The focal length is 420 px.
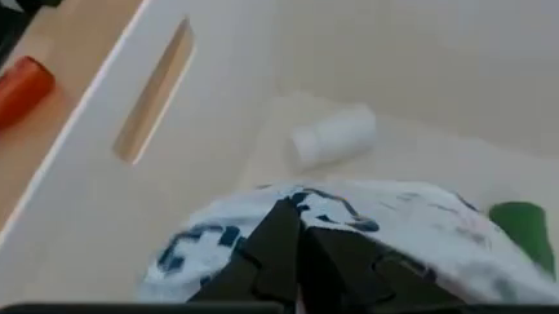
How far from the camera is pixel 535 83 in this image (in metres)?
0.287

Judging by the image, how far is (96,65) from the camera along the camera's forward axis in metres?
0.433

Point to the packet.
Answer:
[407,213]

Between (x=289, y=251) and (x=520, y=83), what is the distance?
10.89 inches

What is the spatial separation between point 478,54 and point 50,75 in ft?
1.277

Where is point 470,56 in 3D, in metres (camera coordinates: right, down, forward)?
(0.126, -0.067, 0.284)

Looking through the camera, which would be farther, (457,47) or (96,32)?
(96,32)

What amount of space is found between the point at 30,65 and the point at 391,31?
0.346 metres

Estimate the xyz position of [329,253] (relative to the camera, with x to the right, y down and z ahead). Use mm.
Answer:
(9, 17, 74)

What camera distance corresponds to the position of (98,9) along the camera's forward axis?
46.6 cm

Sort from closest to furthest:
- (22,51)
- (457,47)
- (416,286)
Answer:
(416,286) < (457,47) < (22,51)

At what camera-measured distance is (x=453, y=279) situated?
92mm

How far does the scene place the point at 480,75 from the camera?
0.969 ft

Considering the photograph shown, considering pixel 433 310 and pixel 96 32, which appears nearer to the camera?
pixel 433 310

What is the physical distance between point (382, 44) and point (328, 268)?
0.256 meters

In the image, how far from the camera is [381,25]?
286mm

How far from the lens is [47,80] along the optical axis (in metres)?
0.408

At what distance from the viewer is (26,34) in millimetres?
455
